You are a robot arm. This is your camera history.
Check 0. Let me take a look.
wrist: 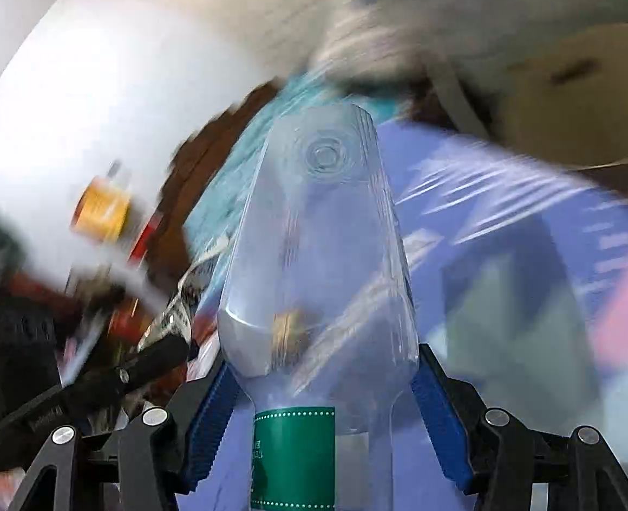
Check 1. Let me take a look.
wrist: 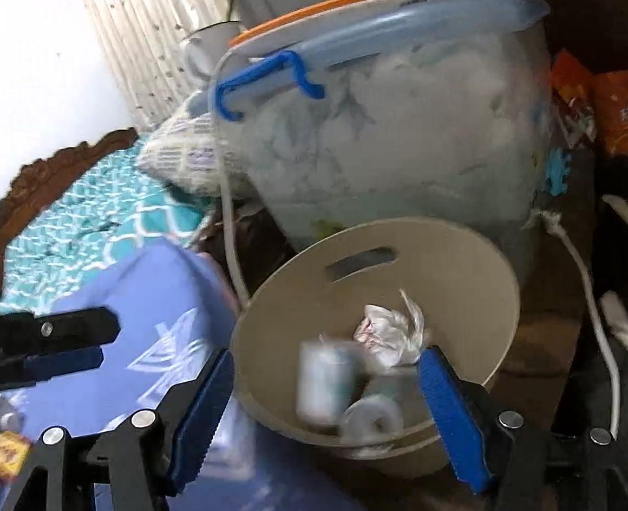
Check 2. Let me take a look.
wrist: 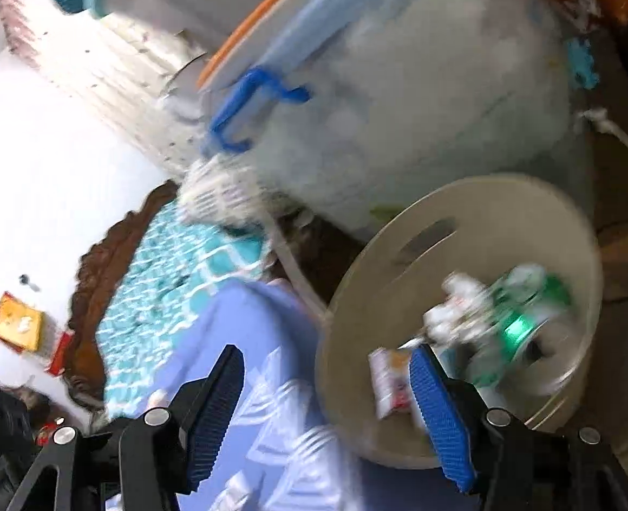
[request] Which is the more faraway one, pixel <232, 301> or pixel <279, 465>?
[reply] Pixel <232, 301>.
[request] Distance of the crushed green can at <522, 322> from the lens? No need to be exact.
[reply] About 19cm.
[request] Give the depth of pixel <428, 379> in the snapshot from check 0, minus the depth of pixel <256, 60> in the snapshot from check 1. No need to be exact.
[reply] -20cm.
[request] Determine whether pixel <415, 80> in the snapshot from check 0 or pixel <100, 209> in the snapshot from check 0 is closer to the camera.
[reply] Pixel <415, 80> in the snapshot from check 0.
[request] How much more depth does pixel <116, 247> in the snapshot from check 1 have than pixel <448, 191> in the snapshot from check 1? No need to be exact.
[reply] About 33cm.
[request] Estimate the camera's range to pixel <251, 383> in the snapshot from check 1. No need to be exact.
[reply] About 24cm.
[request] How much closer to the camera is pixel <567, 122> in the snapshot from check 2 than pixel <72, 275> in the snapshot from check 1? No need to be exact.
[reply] 55cm.
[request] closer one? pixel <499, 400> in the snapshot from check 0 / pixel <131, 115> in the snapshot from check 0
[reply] Pixel <499, 400> in the snapshot from check 0.
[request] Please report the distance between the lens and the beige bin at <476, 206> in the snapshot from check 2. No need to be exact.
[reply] About 26cm.
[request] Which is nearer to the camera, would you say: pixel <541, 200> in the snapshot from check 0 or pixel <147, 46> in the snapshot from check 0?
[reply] Pixel <541, 200> in the snapshot from check 0.
